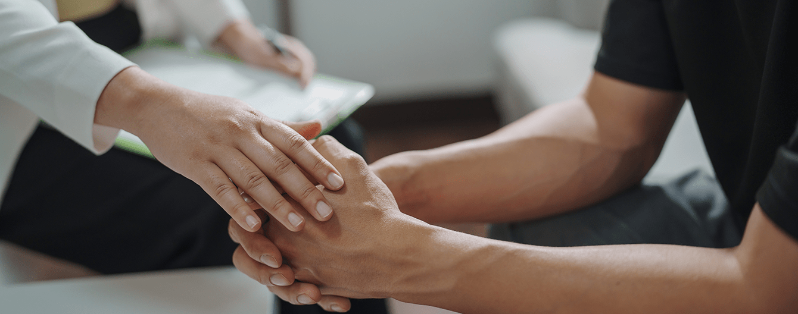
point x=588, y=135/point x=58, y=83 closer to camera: point x=58, y=83
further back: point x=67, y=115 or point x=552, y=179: point x=552, y=179
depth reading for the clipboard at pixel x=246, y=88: 61.2 cm
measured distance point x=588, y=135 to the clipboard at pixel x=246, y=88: 33.4 cm
